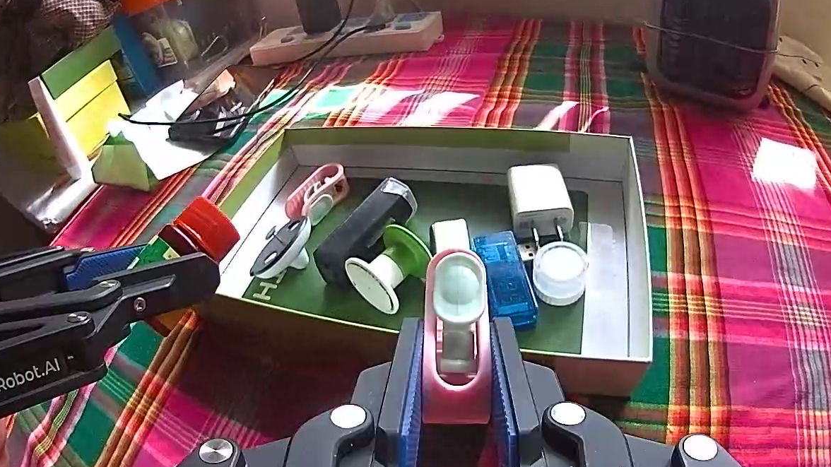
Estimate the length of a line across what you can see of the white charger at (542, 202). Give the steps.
Real span ≈ 3.3 cm
Opposite edges: (510, 206), (569, 199)
Apparent span = √((569 - 510)² + (206 - 199)²) = 59 px
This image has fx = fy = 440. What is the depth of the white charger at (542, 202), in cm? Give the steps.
Distance = focal length × real span / apparent span = 440 × 3.3 / 59 = 24.6 cm
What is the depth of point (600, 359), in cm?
14.8
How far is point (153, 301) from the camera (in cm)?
12.5
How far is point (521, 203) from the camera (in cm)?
23.1
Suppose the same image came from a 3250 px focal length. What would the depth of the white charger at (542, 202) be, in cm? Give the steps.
Distance = focal length × real span / apparent span = 3250 × 3.3 / 59 = 181.8 cm
